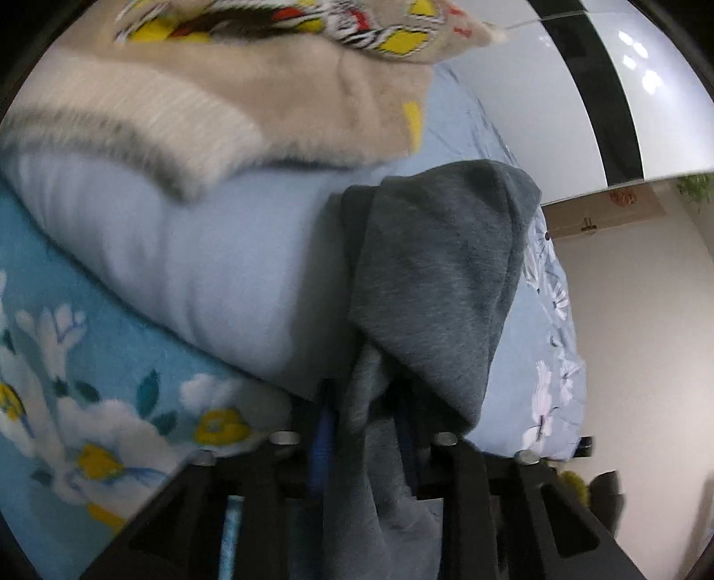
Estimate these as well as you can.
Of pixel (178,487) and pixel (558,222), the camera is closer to pixel (178,487).
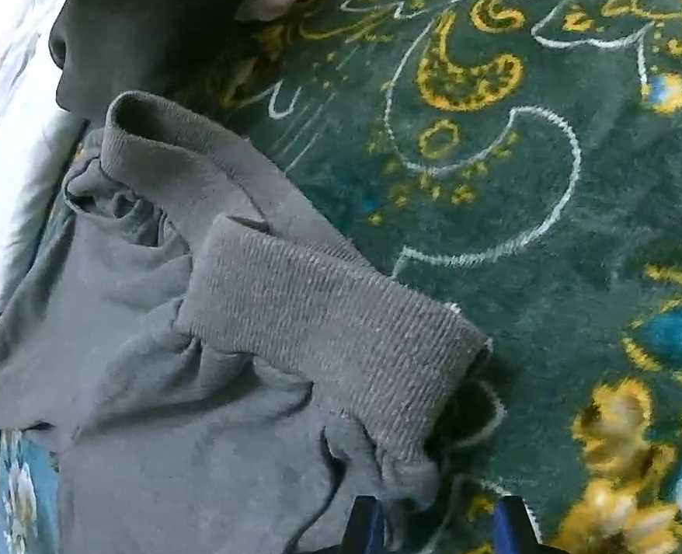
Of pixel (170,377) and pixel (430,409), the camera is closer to pixel (430,409).
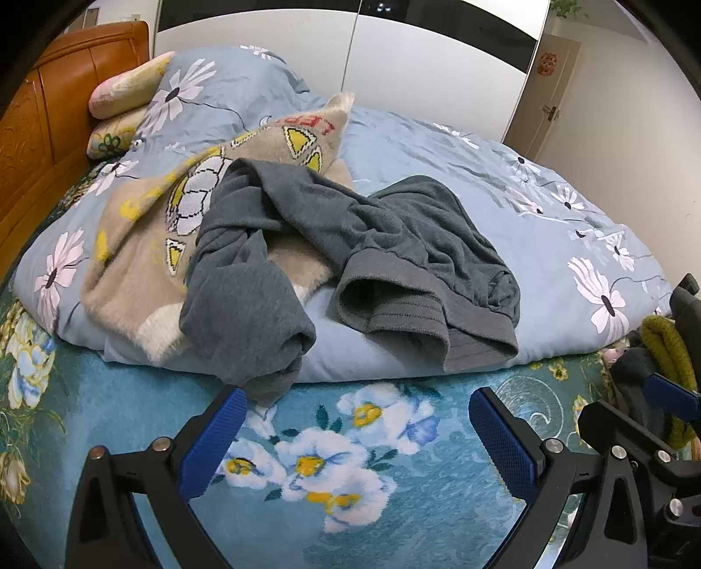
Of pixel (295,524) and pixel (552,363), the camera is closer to pixel (295,524).
